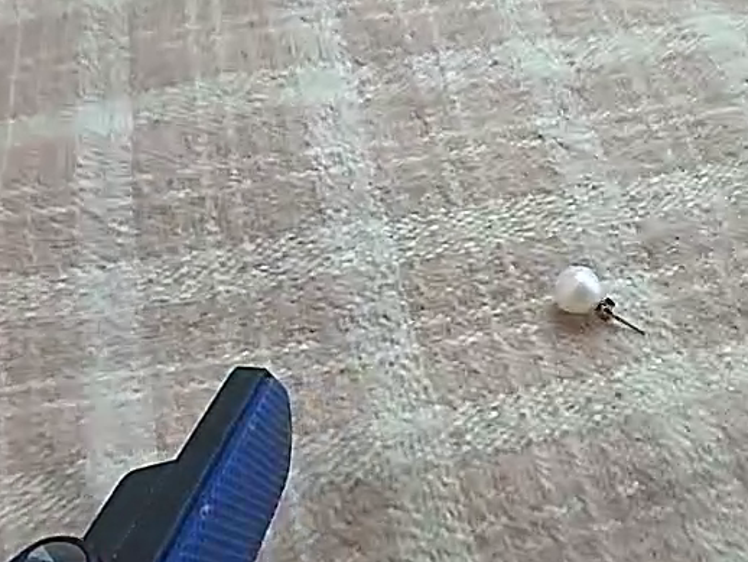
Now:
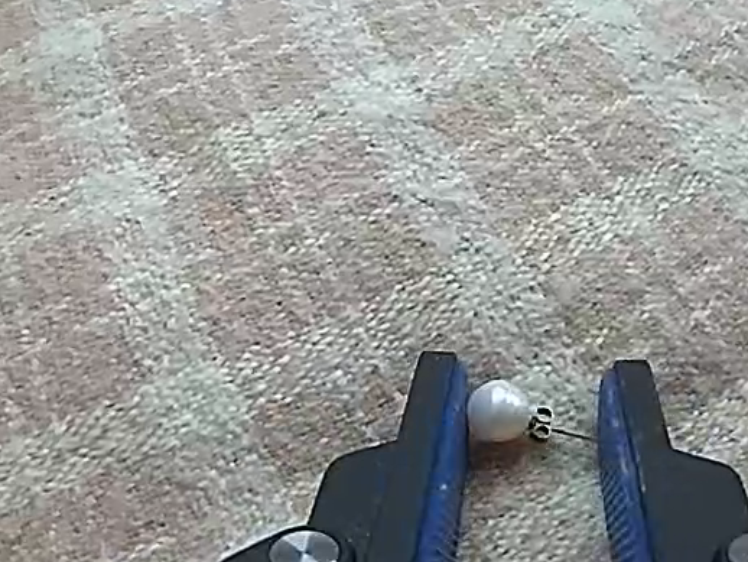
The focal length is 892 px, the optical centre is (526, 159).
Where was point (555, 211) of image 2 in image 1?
[656, 176]
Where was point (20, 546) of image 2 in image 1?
[196, 329]
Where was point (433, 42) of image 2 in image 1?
[589, 29]
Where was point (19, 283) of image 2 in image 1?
[236, 135]
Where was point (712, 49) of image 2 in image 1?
out of view
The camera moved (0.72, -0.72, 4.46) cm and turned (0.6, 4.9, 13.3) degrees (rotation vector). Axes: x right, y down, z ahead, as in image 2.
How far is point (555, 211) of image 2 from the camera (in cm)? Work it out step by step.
In image 1: (656, 176)
Lens distortion: small
Without the rotation = (656, 176) rotated by (-0.6, -4.9, -13.3) degrees = (581, 164)
Disparity in y = 164 − 211 = -47 px
Pixels from centre = 164 − 159 = 5 px
Depth = (focal length × move down − pixels from centre × move ahead) / disparity = (892 × (-0.72) − 5 × 4.46) / (-47) = (-642.24 − 22.3) / (-47) = -664.54 / (-47) = 14.1 cm
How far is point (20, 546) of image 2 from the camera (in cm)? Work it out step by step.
In image 1: (196, 329)
Lens distortion: too large to triangulate
Depth ≈ 9.7 cm
